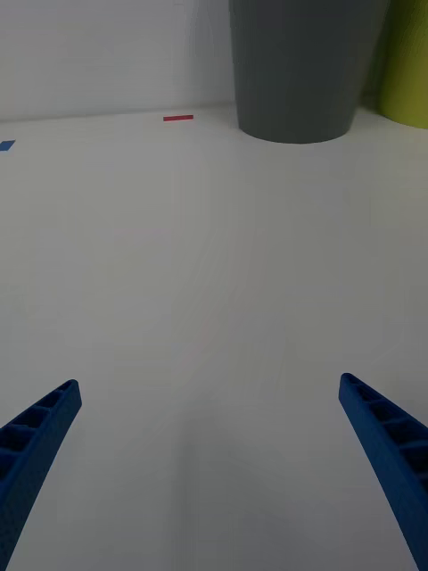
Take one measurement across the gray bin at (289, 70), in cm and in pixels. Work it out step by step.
Real size ≈ 15.6 cm
Opposite edges: (234, 71), (366, 71)
Size in the image = 366 - 234 = 132 px
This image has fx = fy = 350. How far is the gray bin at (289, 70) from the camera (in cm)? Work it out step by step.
Distance from the camera = focal length × real size / size in the image = 350 × 15.6 / 132 = 41.4 cm
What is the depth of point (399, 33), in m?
0.436
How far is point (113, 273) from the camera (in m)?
0.269
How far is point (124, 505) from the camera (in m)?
0.154
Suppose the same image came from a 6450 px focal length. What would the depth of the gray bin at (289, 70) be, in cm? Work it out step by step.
Distance from the camera = focal length × real size / size in the image = 6450 × 15.6 / 132 = 762.3 cm
